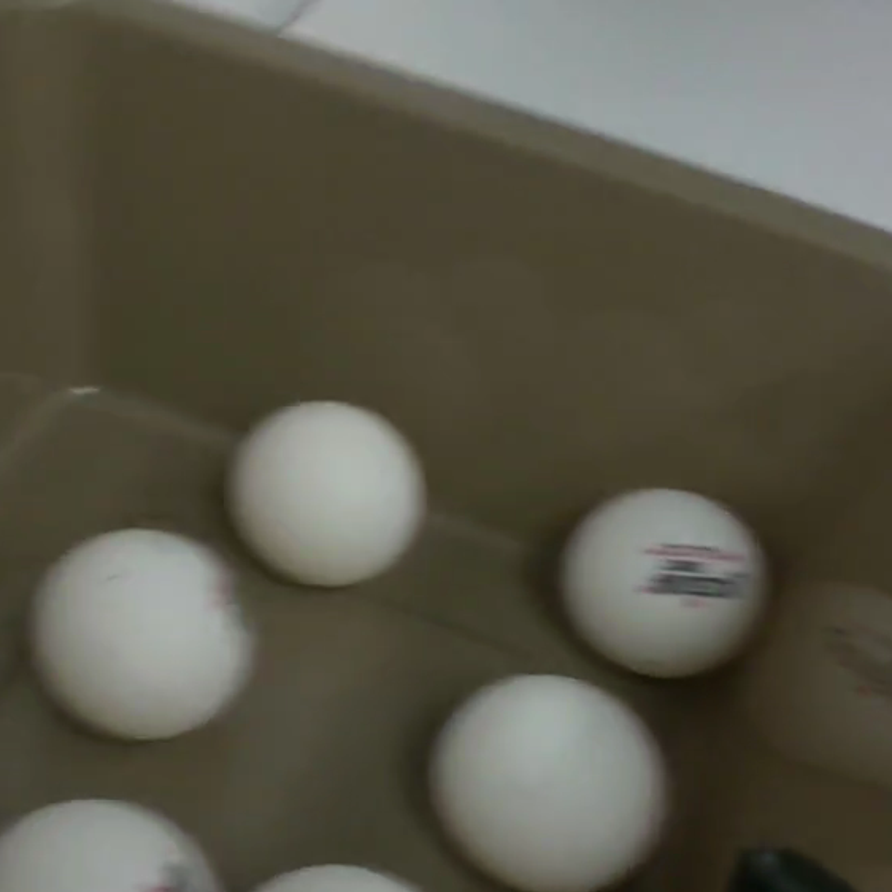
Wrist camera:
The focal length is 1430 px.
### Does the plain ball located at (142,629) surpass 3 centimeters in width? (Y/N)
Y.

